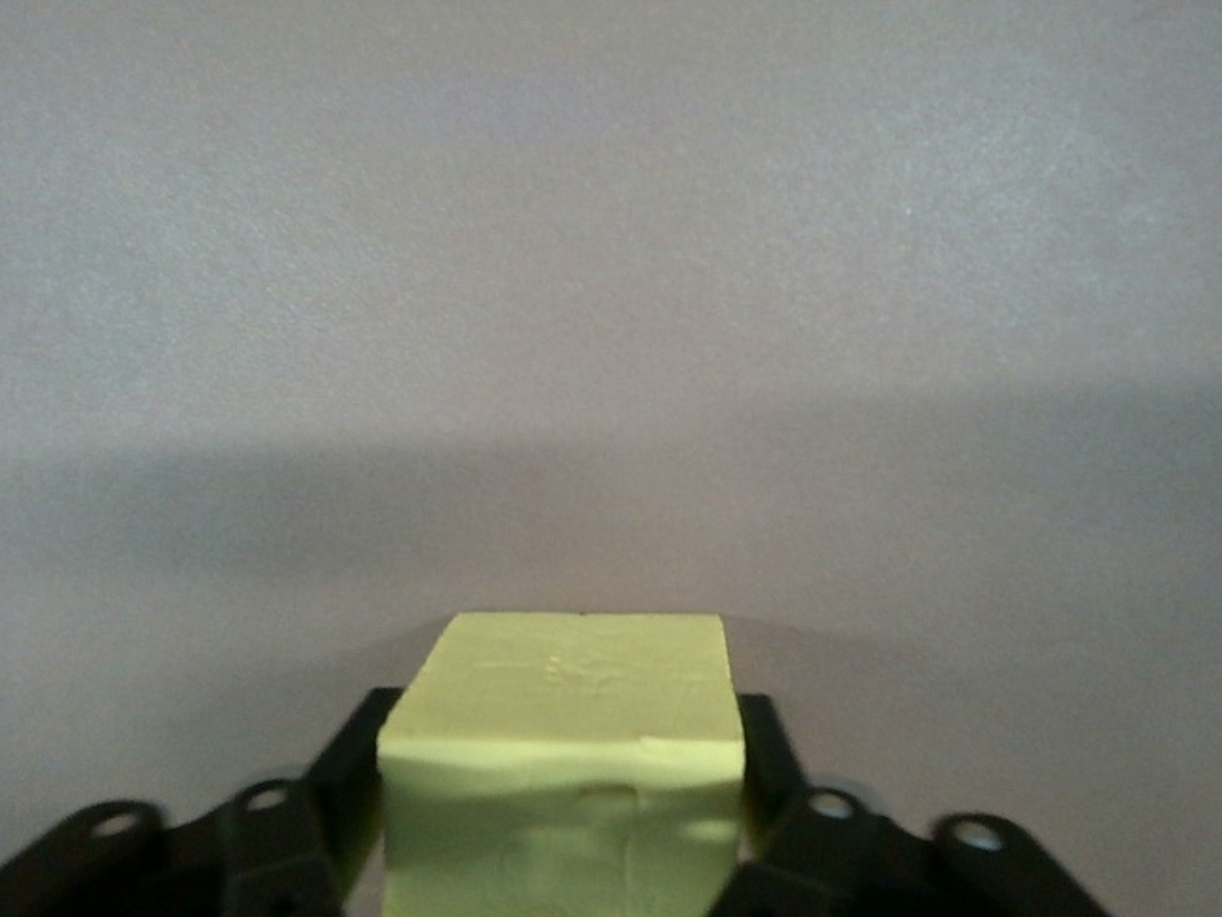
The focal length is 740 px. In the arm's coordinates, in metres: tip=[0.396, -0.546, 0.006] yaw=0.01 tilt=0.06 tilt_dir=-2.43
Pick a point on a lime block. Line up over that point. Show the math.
Lime block: at (558, 747)
Going straight down, the gripper lands at: (570, 746)
Offset right in the image ≈ 0.003 m
Offset up in the image ≈ 0.023 m
Image right, in the arm's axes = (cos(yaw), sin(yaw)) = (cos(0.01), sin(0.01)) = (1.000, 0.010)
Image up, in the arm's axes = (-sin(yaw), cos(yaw)) = (-0.010, 1.000)
Move = offset right × image right + offset up × image up = 0.003 × (1.000, 0.010) + 0.023 × (-0.010, 1.000) = (0.003, 0.023) m
Goal = tip + move = (0.396, -0.546) + (0.003, 0.023) = (0.399, -0.523) m
Length of the move = √(0.003² + 0.023²) = 0.023 m
Lined up before moving (within 0.02 m)? 0.023 ≥ 0.02, so no
